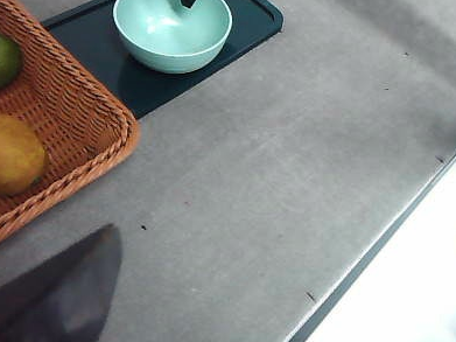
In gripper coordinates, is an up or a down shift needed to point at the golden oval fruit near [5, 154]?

You'd move down.

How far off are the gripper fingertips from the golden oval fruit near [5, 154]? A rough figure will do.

Estimated at 38 cm.

